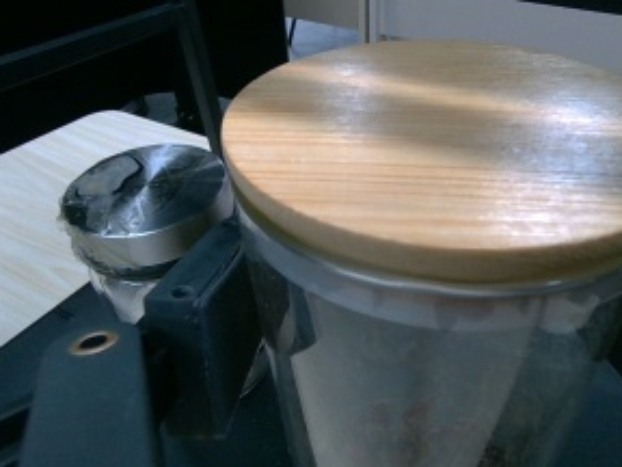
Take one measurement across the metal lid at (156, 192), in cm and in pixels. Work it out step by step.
Real size ≈ 5.5 cm
Edges: (80, 258), (205, 152)
Apparent size = √((205 - 80)² + (258 - 152)²) = 164 px
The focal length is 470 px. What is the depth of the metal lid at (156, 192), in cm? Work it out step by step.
Depth = focal length × real size / apparent size = 470 × 5.5 / 164 = 15.8 cm
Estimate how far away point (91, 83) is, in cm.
104.3
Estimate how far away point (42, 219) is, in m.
0.328
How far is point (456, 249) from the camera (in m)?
0.044
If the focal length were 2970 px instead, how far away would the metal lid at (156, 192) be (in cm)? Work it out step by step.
Depth = focal length × real size / apparent size = 2970 × 5.5 / 164 = 99.6 cm
